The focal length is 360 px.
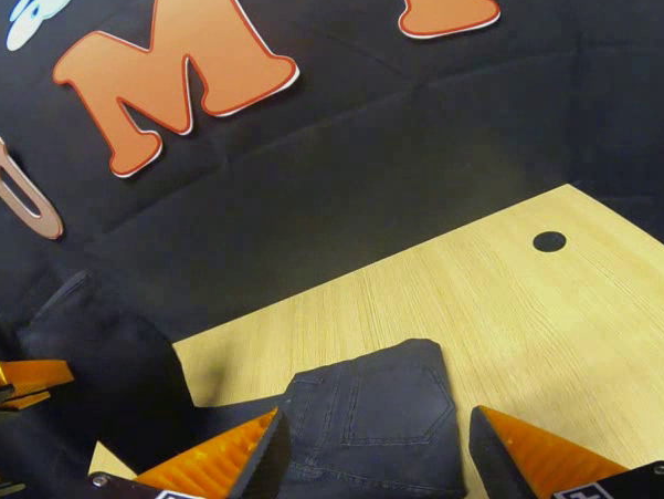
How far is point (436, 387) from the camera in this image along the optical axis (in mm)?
360

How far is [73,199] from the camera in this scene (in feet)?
1.766

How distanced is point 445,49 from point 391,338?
1.609 ft

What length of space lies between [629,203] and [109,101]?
41.69 inches

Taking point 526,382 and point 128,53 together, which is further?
point 128,53

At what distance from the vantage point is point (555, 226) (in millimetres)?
535

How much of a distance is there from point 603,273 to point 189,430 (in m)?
0.665

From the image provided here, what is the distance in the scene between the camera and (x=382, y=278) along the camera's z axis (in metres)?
0.622

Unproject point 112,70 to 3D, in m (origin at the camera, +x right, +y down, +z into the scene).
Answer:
(-0.338, -0.307, 0.392)

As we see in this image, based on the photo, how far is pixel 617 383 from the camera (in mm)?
256

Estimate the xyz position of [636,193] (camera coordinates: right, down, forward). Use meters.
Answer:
(0.697, -0.165, 0.589)

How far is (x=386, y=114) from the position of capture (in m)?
0.494

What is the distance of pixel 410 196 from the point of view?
23.25 inches

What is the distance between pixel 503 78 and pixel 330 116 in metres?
0.288

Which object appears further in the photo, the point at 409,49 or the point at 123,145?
the point at 123,145

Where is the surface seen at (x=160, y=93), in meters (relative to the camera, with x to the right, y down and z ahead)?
(-0.257, -0.260, 0.432)

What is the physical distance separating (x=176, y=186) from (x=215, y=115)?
15.1 cm

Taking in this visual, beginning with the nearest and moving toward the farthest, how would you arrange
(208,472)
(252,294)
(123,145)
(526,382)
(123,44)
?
(208,472)
(526,382)
(123,44)
(123,145)
(252,294)

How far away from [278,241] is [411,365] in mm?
340

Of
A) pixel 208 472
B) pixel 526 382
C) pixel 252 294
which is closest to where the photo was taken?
pixel 208 472

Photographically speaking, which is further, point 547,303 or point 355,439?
point 547,303

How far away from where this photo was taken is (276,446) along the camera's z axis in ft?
0.405

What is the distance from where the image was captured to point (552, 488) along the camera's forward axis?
64 millimetres
